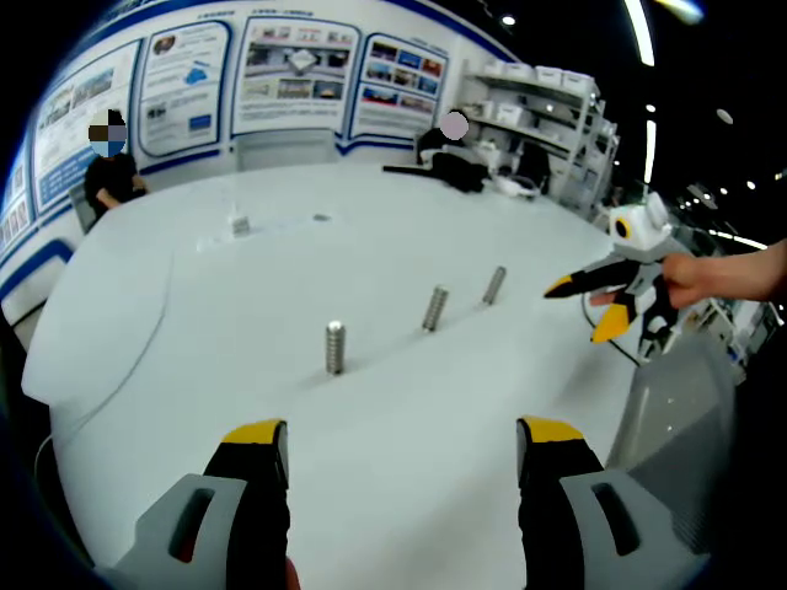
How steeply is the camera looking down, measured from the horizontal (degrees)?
37 deg.

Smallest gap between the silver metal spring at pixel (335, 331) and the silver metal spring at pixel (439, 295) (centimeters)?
10.4 centimetres.

